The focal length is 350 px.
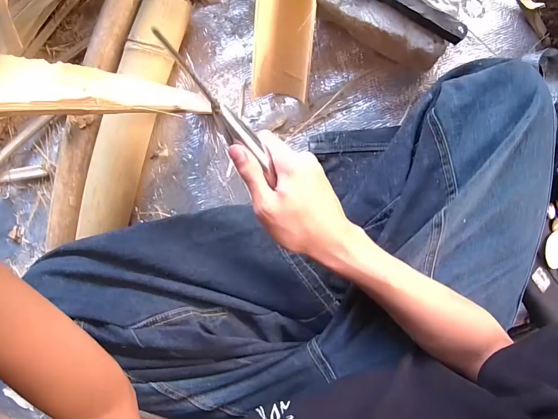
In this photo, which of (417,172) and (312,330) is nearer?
(417,172)

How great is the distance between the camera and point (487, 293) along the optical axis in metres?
0.348

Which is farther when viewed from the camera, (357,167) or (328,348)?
(357,167)

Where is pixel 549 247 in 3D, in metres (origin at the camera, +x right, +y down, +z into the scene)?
(0.432, 0.064, 0.419)

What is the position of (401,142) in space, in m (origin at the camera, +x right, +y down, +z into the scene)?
(0.139, -0.075, 0.369)

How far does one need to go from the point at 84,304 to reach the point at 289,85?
0.385 metres

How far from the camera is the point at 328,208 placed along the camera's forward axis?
1.050ft

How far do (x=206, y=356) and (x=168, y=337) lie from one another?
0.049 m

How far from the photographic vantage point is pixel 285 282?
42.3cm

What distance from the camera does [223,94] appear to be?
48.8cm

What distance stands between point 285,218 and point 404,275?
0.136 metres

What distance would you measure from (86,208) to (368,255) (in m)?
0.389

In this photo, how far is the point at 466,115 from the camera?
325 mm

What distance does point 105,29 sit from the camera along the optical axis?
40.2 cm

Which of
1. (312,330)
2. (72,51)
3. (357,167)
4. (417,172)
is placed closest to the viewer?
(417,172)

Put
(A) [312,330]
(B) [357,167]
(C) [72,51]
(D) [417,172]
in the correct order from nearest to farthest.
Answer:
1. (D) [417,172]
2. (A) [312,330]
3. (B) [357,167]
4. (C) [72,51]

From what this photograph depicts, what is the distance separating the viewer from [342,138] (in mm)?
460

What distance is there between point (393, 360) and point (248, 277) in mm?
199

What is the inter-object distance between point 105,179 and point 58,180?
0.100 meters

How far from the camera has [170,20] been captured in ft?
1.342

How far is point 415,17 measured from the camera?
0.354m

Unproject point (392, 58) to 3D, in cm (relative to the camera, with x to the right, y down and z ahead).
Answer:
(16.0, -21.0, 43.0)

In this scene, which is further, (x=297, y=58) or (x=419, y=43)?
(x=297, y=58)
